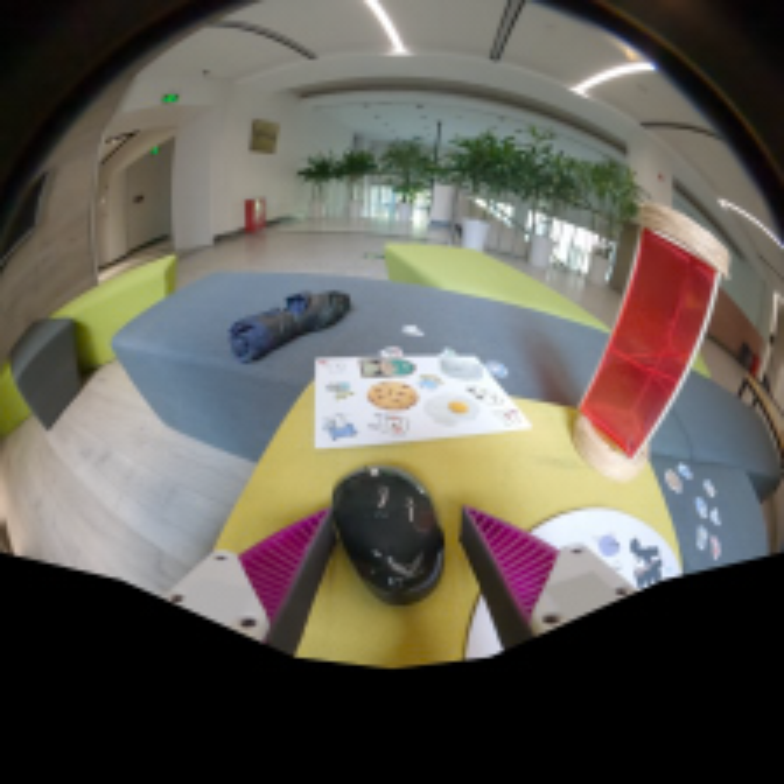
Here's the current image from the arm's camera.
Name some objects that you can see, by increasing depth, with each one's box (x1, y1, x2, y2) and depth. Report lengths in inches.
1. white round plate: [466, 508, 682, 658]; 7.6 in
2. white sticker sheet: [315, 354, 532, 448]; 12.6 in
3. folded blue umbrella: [228, 290, 350, 364]; 16.3 in
4. blue-gray bench: [112, 273, 780, 500]; 18.3 in
5. lime green bench: [385, 245, 609, 332]; 37.6 in
6. green potted plant: [536, 150, 588, 266]; 102.7 in
7. green potted plant: [518, 126, 570, 266]; 104.6 in
8. green potted plant: [438, 130, 518, 248]; 106.7 in
9. red fire extinguisher box: [245, 196, 266, 234]; 154.4 in
10. green potted plant: [336, 150, 378, 217]; 184.5 in
11. green potted plant: [378, 140, 434, 220]; 184.7 in
12. green potted plant: [298, 150, 340, 217]; 187.8 in

